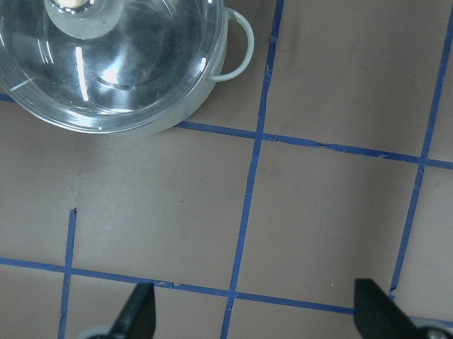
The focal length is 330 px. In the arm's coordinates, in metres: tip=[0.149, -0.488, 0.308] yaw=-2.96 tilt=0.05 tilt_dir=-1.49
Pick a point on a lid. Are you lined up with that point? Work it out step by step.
Lid: at (64, 53)
Where the gripper would land: (236, 197)
Gap right in the picture ≈ -0.193 m
Gap up in the picture ≈ 0.183 m
Picture right, in the arm's axes = (cos(yaw), sin(yaw)) = (cos(-2.96), sin(-2.96)) = (-0.984, -0.181)
Picture up, in the arm's axes = (-sin(yaw), cos(yaw)) = (0.181, -0.984)
Move = gap right × picture right + gap up × picture up = -0.193 × (-0.984, -0.181) + 0.183 × (0.181, -0.984) = (0.223, -0.145) m
Target = tip + move = (0.149, -0.488) + (0.223, -0.145) = (0.372, -0.633) m
Distance to move = √(0.223² + (-0.145)²) = 0.266 m
Lined up (within 0.02 m)? 0.266 ≥ 0.02, so no
